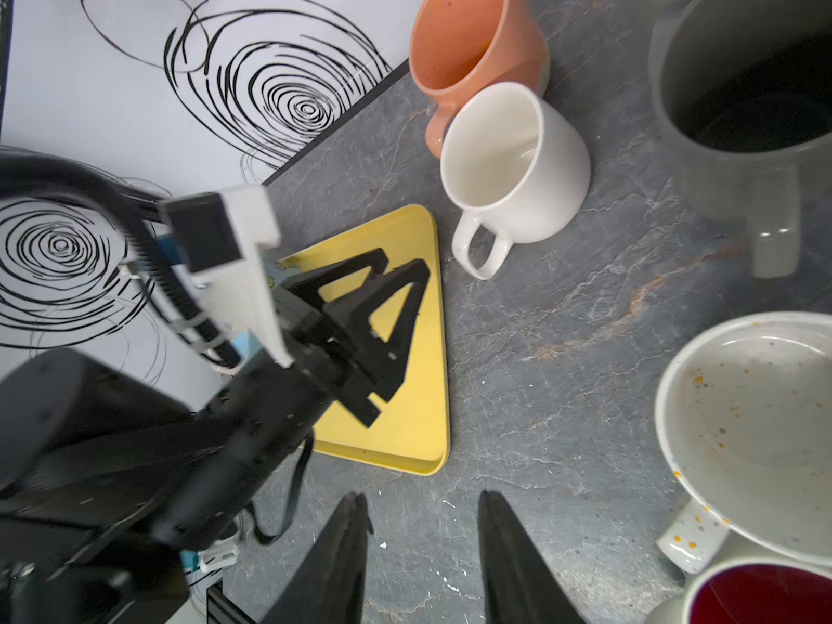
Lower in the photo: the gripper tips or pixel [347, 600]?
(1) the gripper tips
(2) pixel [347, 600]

2

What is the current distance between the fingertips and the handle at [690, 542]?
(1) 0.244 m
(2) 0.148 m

2

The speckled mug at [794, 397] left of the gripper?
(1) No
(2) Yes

1

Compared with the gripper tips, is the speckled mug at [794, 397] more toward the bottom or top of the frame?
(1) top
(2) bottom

1

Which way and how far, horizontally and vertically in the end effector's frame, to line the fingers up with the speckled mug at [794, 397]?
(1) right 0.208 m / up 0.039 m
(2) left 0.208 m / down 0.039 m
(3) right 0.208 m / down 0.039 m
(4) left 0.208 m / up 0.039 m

3

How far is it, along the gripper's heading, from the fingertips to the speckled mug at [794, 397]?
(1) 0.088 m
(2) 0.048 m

1

